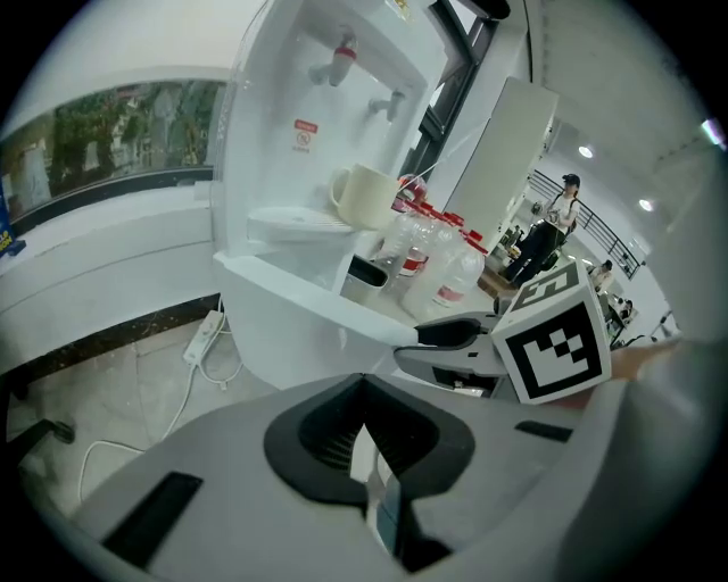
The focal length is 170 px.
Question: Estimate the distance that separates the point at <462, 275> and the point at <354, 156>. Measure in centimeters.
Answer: approx. 66.3 centimetres

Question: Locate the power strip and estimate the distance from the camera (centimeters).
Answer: <207, 335>, 41.8 centimetres

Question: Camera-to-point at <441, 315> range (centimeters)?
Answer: approx. 83.8 centimetres

